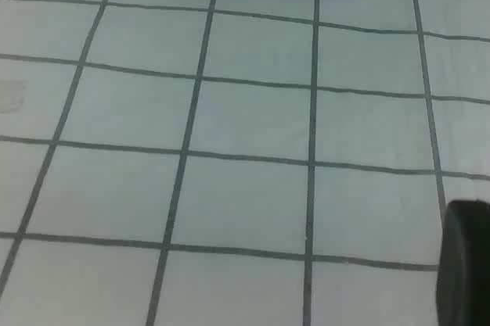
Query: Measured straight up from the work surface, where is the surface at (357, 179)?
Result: about 0.0cm
